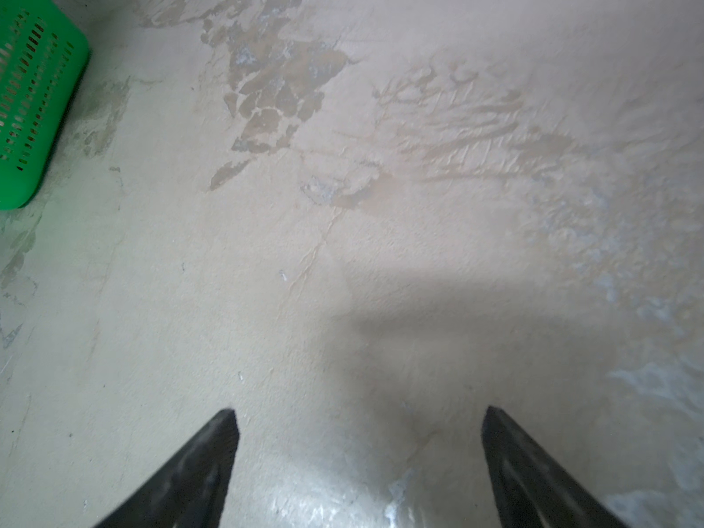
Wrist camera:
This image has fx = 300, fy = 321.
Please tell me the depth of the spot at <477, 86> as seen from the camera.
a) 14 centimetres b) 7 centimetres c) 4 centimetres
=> a)
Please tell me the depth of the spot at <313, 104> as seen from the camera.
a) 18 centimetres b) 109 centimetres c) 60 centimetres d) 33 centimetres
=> a)
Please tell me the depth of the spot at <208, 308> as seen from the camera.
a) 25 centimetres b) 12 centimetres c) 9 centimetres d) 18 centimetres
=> d)
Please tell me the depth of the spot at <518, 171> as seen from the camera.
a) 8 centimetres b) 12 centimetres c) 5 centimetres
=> b)
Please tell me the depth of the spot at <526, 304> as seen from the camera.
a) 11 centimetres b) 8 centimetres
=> a)
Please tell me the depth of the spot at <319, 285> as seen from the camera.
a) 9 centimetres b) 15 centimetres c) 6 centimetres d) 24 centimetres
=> b)
